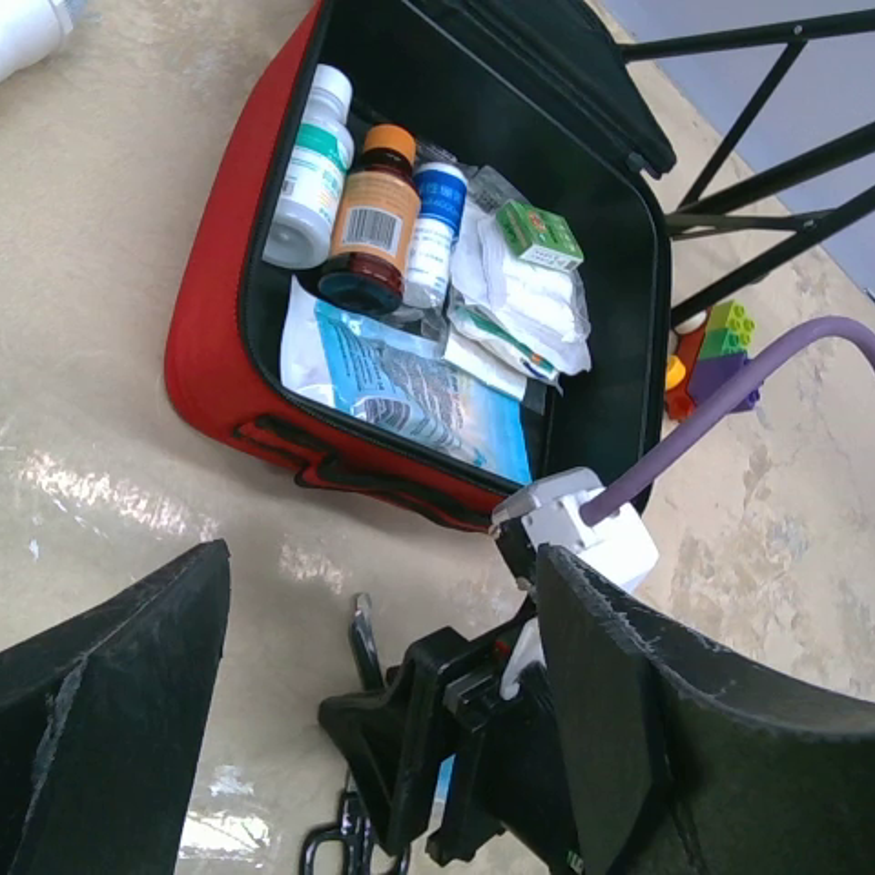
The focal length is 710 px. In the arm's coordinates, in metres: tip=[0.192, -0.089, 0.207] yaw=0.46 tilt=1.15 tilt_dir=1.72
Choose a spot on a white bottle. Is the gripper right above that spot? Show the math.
White bottle: at (321, 159)
Where the gripper would land: (129, 576)
Gap right in the image ≈ 0.056 m
Gap up in the image ≈ 0.193 m
Image right, in the arm's axes = (cos(yaw), sin(yaw)) = (cos(0.46), sin(0.46)) = (0.896, 0.444)
Image up, in the arm's axes = (-sin(yaw), cos(yaw)) = (-0.444, 0.896)
Move = gap right · image right + gap up · image up = 0.056 · (0.896, 0.444) + 0.193 · (-0.444, 0.896) = (-0.036, 0.198) m
New position = tip + move = (0.192, -0.089) + (-0.036, 0.198) = (0.156, 0.109) m
Distance to move = √((-0.036)² + 0.198²) = 0.201 m
Lined up (within 0.02 m)? 0.201 ≥ 0.02, so no
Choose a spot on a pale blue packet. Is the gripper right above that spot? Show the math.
Pale blue packet: at (349, 363)
Where the gripper would land: (129, 576)
Gap right in the image ≈ 0.086 m
Gap up in the image ≈ 0.105 m
Image right, in the arm's axes = (cos(yaw), sin(yaw)) = (cos(0.46), sin(0.46)) = (0.896, 0.444)
Image up, in the arm's axes = (-sin(yaw), cos(yaw)) = (-0.444, 0.896)
Move = gap right · image right + gap up · image up = 0.086 · (0.896, 0.444) + 0.105 · (-0.444, 0.896) = (0.030, 0.132) m
New position = tip + move = (0.192, -0.089) + (0.030, 0.132) = (0.222, 0.043) m
Distance to move = √(0.030² + 0.132²) = 0.135 m
Lined up (within 0.02 m)? 0.135 ≥ 0.02, so no
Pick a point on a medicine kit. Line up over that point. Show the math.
Medicine kit: at (514, 86)
Where the gripper would land: (129, 576)
Gap right in the image ≈ 0.156 m
Gap up in the image ≈ 0.262 m
Image right, in the arm's axes = (cos(yaw), sin(yaw)) = (cos(0.46), sin(0.46)) = (0.896, 0.444)
Image up, in the arm's axes = (-sin(yaw), cos(yaw)) = (-0.444, 0.896)
Move = gap right · image right + gap up · image up = 0.156 · (0.896, 0.444) + 0.262 · (-0.444, 0.896) = (0.023, 0.304) m
New position = tip + move = (0.192, -0.089) + (0.023, 0.304) = (0.215, 0.215) m
Distance to move = √(0.023² + 0.304²) = 0.305 m
Lined up before the move (within 0.02 m)? 0.305 ≥ 0.02, so no
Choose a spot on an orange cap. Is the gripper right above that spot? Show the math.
Orange cap: at (394, 137)
Where the gripper would land: (129, 576)
Gap right in the image ≈ 0.105 m
Gap up in the image ≈ 0.232 m
Image right, in the arm's axes = (cos(yaw), sin(yaw)) = (cos(0.46), sin(0.46)) = (0.896, 0.444)
Image up, in the arm's axes = (-sin(yaw), cos(yaw)) = (-0.444, 0.896)
Move = gap right · image right + gap up · image up = 0.105 · (0.896, 0.444) + 0.232 · (-0.444, 0.896) = (-0.009, 0.254) m
New position = tip + move = (0.192, -0.089) + (-0.009, 0.254) = (0.183, 0.165) m
Distance to move = √((-0.009)² + 0.254²) = 0.254 m
Lined up (within 0.02 m)? 0.254 ≥ 0.02, so no
